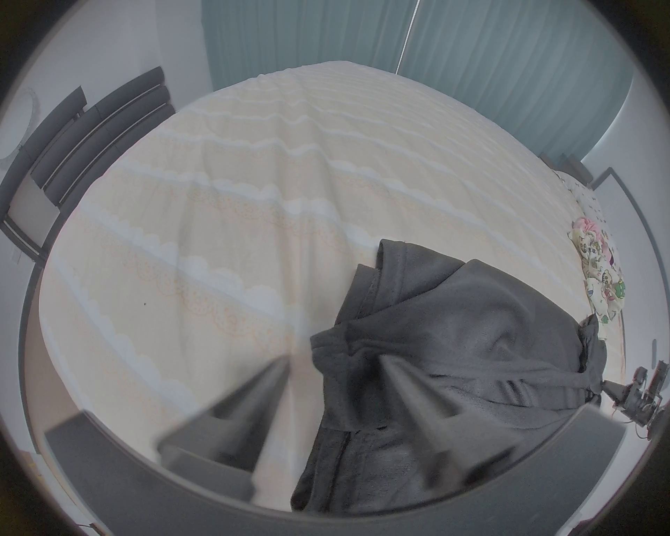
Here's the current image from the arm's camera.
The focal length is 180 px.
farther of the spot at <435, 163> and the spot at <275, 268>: The spot at <435, 163>
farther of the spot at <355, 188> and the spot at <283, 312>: The spot at <355, 188>
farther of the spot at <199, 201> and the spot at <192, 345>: The spot at <199, 201>
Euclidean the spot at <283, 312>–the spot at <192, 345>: 6.1 cm
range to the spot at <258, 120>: 20.3 cm
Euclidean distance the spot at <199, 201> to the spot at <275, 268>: 10.1 cm
